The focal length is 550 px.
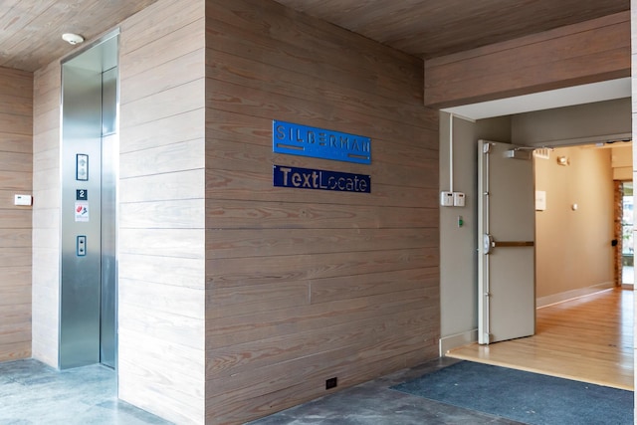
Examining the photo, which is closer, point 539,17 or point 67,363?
point 539,17

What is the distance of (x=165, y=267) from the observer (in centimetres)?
356

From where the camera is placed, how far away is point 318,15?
3955 mm

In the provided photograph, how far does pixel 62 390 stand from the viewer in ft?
13.7

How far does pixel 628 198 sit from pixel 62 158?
1040cm

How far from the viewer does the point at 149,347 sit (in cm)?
369

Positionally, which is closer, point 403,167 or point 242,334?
point 242,334

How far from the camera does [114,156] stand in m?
5.00

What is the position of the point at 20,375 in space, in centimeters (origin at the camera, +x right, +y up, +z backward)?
(-250, -137, -460)

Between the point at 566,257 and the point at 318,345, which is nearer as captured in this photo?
the point at 318,345

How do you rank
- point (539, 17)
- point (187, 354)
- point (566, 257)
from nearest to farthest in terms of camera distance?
point (187, 354), point (539, 17), point (566, 257)

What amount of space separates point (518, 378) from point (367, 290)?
1.42m

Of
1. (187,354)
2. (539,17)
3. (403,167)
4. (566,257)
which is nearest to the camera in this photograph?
(187,354)

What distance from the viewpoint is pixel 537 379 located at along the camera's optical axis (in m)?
4.41

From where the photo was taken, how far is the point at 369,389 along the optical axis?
4.13 m

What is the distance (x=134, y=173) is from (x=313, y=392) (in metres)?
2.00

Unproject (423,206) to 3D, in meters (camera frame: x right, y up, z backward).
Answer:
(0.95, 0.05, -4.97)

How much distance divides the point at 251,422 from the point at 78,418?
1136mm

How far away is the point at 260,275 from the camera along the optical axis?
3.58m

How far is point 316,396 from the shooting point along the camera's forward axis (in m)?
3.93

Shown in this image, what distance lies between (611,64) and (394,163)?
1.75 metres

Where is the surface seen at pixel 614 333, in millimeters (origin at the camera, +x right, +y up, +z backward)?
(3300, -1353, -6117)

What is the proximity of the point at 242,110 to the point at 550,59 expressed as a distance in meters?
2.48
